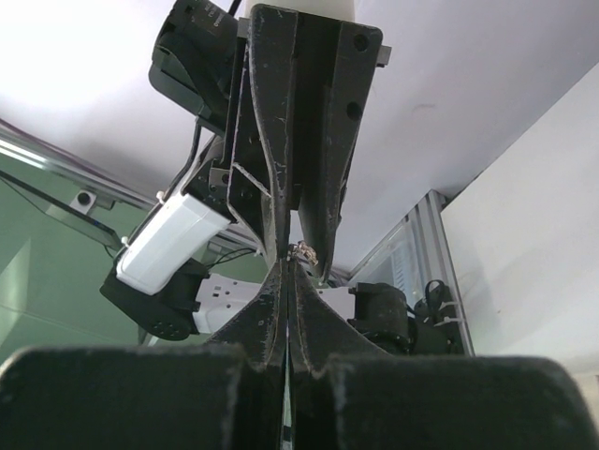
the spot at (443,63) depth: 583 millimetres
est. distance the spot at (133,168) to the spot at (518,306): 679 millimetres
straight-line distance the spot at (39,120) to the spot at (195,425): 853 millimetres
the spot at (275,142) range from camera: 173 millimetres
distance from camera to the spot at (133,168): 770 millimetres
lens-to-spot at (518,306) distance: 465 millimetres
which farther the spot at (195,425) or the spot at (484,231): the spot at (484,231)
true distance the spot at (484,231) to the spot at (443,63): 248 millimetres
